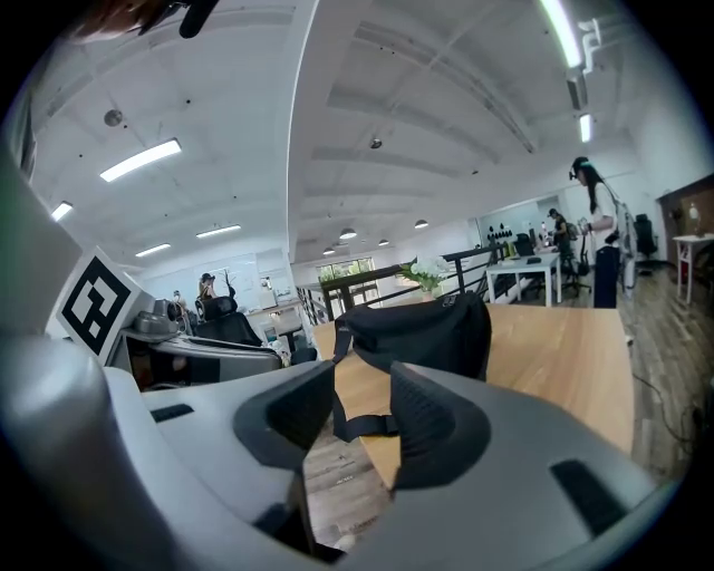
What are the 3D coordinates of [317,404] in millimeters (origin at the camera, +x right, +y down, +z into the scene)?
(-24, 72, 83)

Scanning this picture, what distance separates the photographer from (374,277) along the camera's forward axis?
1.291 metres

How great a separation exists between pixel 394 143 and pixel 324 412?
4201 mm

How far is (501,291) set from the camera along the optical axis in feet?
7.718

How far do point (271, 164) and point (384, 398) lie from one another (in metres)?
4.031

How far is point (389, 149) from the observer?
314.4 centimetres

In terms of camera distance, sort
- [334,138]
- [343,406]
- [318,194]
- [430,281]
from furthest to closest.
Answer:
1. [318,194]
2. [334,138]
3. [430,281]
4. [343,406]

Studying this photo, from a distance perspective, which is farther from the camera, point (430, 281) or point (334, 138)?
point (334, 138)

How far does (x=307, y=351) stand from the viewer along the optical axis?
4.258ft

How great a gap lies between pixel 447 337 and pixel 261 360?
0.955 feet

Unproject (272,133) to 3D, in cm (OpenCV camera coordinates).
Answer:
(-143.3, -245.3, 207.0)

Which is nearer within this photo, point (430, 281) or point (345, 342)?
point (345, 342)

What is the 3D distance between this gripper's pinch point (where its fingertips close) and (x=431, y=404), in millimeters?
59

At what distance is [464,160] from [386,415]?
18.246 ft

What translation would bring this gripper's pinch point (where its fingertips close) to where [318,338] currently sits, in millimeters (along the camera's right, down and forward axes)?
(-200, 242, 714)

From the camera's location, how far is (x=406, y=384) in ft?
0.274

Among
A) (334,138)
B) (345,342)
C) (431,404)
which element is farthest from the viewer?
(334,138)

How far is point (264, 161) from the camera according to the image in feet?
8.697

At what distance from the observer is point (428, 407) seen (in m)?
0.064

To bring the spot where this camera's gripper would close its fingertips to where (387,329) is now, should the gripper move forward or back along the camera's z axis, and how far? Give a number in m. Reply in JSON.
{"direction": "forward", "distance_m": 0.334}

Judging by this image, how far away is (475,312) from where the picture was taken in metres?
0.269

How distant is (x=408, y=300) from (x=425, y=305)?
2.723 ft

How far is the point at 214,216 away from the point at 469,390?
18.429 feet

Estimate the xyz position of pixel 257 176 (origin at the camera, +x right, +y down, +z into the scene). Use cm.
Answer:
(-221.9, -226.8, 299.0)

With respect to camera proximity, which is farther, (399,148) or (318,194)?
(318,194)

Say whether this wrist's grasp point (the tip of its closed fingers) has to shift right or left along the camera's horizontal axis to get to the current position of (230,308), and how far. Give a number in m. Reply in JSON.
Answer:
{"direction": "left", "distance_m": 1.135}

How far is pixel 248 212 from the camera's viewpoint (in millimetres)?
3942
